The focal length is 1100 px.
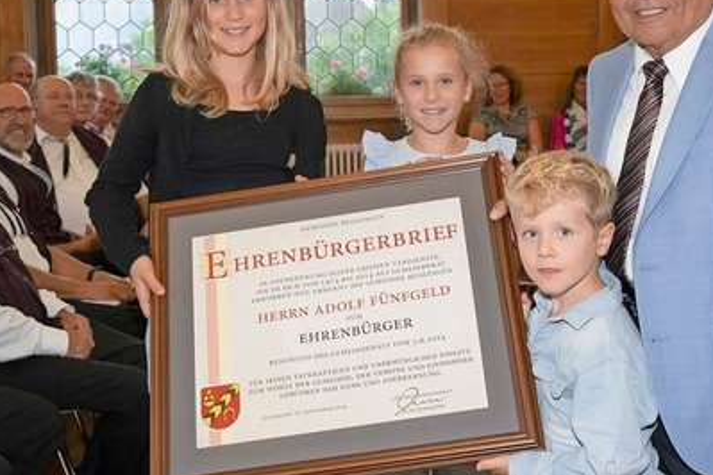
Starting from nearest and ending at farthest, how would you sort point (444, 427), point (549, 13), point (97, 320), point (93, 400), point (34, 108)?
1. point (444, 427)
2. point (93, 400)
3. point (97, 320)
4. point (34, 108)
5. point (549, 13)

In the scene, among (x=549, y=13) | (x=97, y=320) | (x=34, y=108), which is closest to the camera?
(x=97, y=320)

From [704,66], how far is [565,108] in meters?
6.80

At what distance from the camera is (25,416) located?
3.07 meters

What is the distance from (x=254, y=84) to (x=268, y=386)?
67cm

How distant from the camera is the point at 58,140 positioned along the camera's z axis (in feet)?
18.7

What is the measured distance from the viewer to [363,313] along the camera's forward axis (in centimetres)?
189

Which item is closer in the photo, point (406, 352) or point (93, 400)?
point (406, 352)

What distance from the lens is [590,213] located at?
1750mm

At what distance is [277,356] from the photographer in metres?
1.91

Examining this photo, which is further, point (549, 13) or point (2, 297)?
point (549, 13)

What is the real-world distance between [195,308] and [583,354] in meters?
0.68

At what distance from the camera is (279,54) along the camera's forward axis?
224cm

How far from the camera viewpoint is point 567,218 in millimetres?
1748

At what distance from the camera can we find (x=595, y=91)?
214cm

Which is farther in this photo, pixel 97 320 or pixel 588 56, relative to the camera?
pixel 588 56

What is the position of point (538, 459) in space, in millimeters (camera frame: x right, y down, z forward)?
(290, 353, 1764)

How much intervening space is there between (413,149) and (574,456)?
976 mm

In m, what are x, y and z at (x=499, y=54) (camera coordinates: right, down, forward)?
(1.14, -1.45, 8.68)

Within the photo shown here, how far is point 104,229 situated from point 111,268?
3020 mm

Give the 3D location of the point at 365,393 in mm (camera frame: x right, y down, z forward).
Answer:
(15, 258, 1840)

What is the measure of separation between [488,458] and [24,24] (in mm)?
7499

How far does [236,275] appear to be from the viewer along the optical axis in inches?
77.3
